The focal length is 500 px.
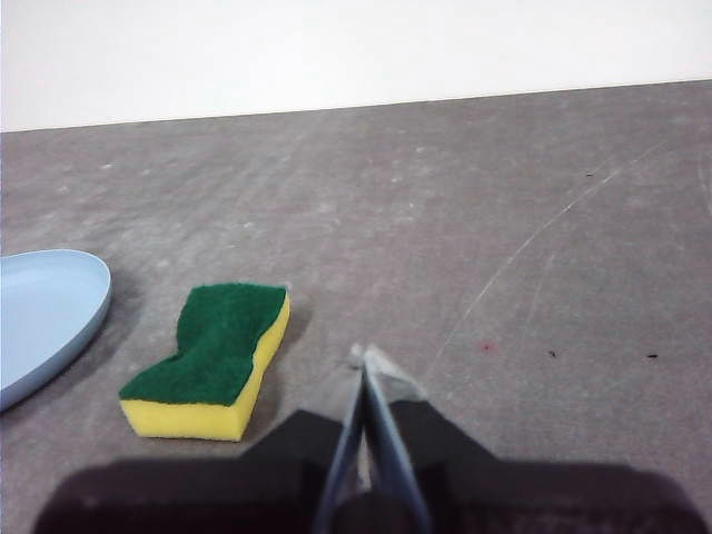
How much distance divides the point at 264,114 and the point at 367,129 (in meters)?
0.221

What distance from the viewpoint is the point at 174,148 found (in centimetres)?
71.2

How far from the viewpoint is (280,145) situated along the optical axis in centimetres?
66.8

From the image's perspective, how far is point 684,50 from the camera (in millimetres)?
650

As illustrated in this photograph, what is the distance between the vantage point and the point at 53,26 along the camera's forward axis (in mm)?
799

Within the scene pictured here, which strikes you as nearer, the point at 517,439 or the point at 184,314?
the point at 517,439

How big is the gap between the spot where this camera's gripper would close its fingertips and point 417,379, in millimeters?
172

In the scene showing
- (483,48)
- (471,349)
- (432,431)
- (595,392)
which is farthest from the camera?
(483,48)

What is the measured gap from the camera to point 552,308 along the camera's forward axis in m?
0.324

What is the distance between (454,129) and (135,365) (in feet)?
1.531

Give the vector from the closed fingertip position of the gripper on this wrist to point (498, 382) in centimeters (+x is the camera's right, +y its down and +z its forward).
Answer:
(7.4, 3.5, 15.7)

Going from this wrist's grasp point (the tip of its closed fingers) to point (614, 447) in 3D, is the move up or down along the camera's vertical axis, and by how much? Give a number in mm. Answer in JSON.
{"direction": "down", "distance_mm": 56}

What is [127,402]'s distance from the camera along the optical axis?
0.270 meters

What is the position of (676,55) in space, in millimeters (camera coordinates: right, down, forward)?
(406, -275, 654)

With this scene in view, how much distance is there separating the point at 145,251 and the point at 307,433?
0.424 meters

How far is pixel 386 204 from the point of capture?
19.01 inches

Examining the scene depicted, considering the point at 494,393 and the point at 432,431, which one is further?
the point at 494,393

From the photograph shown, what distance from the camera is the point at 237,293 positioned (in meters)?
0.323

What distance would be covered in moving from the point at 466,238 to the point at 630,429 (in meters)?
0.200

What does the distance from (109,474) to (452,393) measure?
9.40 inches

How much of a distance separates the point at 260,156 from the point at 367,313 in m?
0.370

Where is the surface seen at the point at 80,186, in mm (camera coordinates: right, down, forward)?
(-354, -99, 629)

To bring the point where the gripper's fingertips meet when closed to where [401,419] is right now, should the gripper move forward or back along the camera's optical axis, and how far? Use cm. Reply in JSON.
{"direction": "back", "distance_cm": 3.1}

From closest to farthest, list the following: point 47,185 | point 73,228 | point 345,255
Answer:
1. point 345,255
2. point 73,228
3. point 47,185

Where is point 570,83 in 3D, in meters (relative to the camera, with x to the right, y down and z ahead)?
(0.285, -0.253, 0.701)

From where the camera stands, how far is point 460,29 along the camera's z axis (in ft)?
2.269
